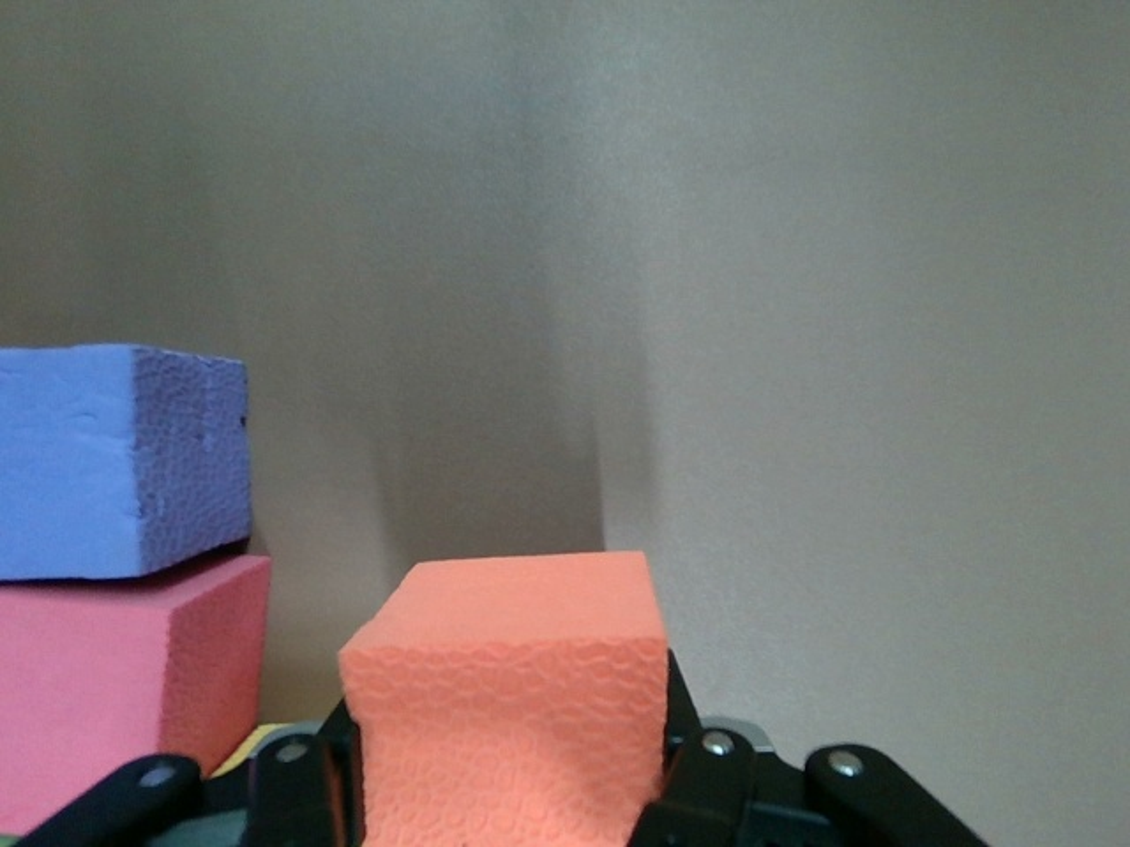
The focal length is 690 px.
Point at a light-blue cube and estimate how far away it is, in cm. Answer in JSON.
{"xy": [124, 436], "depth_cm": 16.8}
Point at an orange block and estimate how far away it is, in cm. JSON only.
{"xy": [504, 680], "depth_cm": 11.7}
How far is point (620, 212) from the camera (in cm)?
22.6
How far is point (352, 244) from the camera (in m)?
0.225
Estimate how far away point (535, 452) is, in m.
0.226
